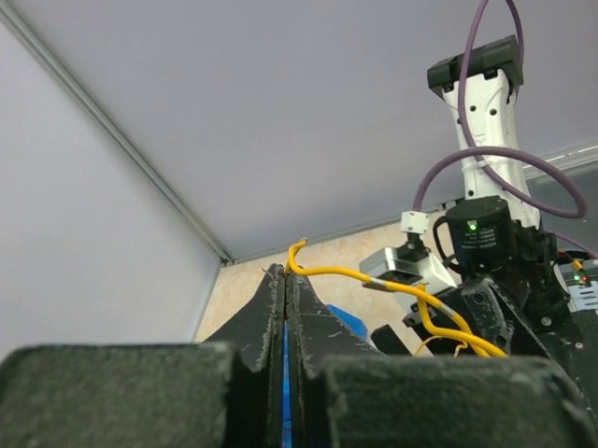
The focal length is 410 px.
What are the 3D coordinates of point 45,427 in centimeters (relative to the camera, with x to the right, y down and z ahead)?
(-2.0, 1.6, 3.1)

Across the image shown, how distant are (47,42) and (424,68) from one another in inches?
31.19

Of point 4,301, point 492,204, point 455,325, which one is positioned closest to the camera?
point 455,325

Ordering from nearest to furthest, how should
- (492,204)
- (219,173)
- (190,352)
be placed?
1. (190,352)
2. (492,204)
3. (219,173)

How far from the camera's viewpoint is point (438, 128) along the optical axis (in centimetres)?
84.7

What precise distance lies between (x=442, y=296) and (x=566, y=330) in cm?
39.1

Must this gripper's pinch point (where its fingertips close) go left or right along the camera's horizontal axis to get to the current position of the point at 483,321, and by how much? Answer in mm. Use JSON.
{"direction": "right", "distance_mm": 144}

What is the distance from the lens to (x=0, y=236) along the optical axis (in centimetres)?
69.7

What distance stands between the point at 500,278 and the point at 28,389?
0.42 meters

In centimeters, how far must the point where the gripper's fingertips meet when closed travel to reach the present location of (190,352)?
11.4

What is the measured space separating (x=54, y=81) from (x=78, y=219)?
31.7 cm

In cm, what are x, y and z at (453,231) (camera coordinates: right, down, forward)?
(14.7, 0.7, 39.0)

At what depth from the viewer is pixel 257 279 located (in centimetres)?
105.9

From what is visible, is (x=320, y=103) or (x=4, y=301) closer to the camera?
(x=4, y=301)

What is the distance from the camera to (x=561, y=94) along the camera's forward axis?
0.77 meters

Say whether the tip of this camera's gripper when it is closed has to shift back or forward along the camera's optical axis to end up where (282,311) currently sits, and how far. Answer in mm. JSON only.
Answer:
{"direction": "back", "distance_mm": 43}

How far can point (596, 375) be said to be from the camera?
546 mm

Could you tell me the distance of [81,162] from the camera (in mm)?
882

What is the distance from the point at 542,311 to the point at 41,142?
97.0 cm

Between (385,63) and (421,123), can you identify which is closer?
(385,63)

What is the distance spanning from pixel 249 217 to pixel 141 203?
284 millimetres

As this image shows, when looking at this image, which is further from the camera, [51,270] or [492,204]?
[51,270]

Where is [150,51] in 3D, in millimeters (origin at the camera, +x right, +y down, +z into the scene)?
(-309, -359, 827)

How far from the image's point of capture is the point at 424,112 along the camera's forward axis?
2.718ft

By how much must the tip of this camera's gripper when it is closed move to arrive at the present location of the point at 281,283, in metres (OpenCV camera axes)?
(-0.001, 0.000, -0.020)

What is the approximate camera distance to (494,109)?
451 mm

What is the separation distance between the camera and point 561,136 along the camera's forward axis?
0.83 metres
